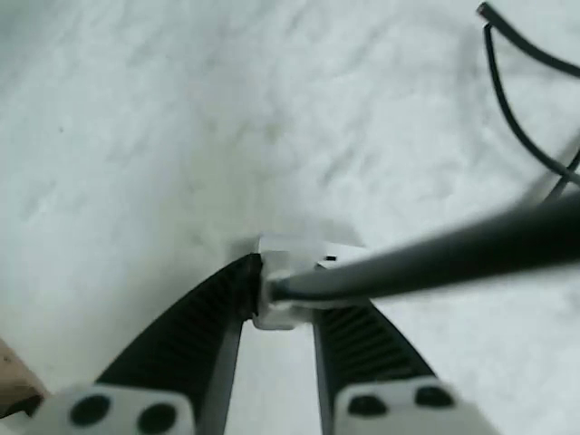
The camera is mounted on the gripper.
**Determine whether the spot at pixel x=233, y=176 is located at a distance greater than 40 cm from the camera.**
No

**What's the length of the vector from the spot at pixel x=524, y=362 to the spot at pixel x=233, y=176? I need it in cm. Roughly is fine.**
Approx. 15 cm

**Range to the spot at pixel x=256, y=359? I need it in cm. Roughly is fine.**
Approx. 18 cm

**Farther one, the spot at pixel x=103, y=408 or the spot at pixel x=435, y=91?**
The spot at pixel x=435, y=91

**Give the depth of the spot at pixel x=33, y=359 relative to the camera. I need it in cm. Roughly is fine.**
Approx. 19 cm

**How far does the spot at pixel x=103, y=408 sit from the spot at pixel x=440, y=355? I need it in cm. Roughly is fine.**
Approx. 14 cm

